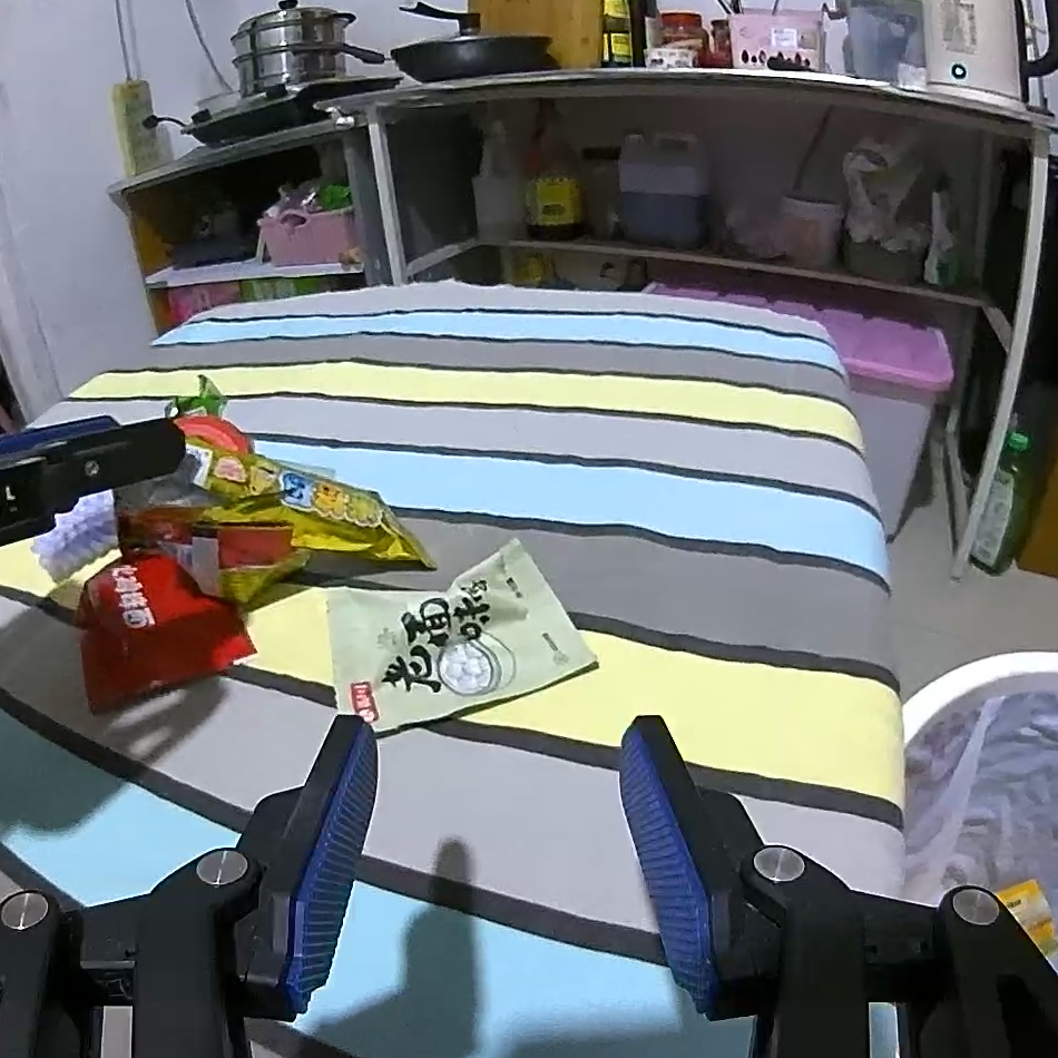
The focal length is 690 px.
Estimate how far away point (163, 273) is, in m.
1.365
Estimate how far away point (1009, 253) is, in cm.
82.5
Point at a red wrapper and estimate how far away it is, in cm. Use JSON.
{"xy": [154, 633], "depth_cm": 22.7}
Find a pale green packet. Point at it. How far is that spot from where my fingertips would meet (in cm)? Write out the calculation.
Where the fingertips would meet: pixel (498, 753), depth: about 12.9 cm
Pale green packet: pixel (414, 658), depth: about 21.7 cm
Forward = object depth - fingertip depth = 21.7 - 12.9 = 8.8 cm
Right of the fingertips: about -2.6 cm
Down from the fingertips: about -0.6 cm
Straight-line distance = sqrt(forward^2 + right^2 + down^2) = sqrt(8.8^2 + (-2.6)^2 + (-0.6)^2) = 9.2 cm
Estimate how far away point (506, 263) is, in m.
1.376
